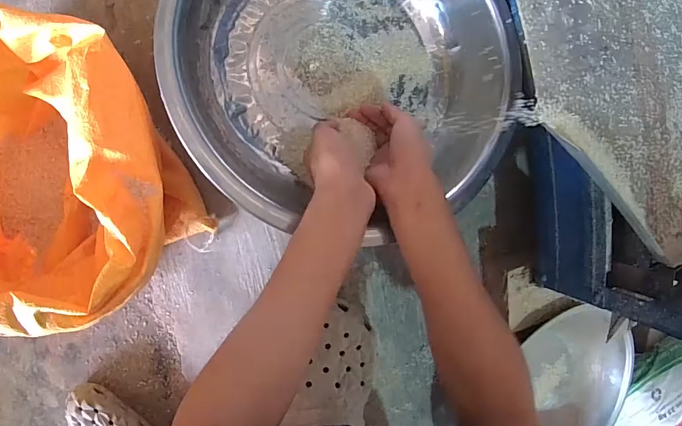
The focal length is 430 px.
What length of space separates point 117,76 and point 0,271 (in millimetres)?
355

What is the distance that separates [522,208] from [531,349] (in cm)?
26.6

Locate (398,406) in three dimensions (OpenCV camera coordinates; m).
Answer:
(0.098, 0.303, 0.621)

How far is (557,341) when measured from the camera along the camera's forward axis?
27.07 inches

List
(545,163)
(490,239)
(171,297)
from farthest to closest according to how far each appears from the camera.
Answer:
(490,239) → (171,297) → (545,163)

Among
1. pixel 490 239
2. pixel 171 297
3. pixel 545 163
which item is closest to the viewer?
pixel 545 163

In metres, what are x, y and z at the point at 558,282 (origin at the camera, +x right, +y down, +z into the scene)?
(0.285, 0.089, 0.497)

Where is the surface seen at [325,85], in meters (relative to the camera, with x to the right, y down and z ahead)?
(-0.017, -0.163, 0.532)

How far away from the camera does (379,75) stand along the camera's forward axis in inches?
21.74

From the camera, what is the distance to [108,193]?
34.8 centimetres

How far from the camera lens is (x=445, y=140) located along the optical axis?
1.755 feet

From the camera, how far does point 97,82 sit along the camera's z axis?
329 millimetres

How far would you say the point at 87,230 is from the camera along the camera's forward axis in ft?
1.59

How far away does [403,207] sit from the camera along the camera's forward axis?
412 millimetres

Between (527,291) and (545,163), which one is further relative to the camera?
(527,291)

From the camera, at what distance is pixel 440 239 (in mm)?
400

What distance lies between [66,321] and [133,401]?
304 mm

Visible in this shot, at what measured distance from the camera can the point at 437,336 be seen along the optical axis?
0.39 meters

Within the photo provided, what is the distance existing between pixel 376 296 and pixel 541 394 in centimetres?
43.2

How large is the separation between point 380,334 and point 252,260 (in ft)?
0.70

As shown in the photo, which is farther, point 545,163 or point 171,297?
point 171,297

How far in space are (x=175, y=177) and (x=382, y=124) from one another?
0.26m
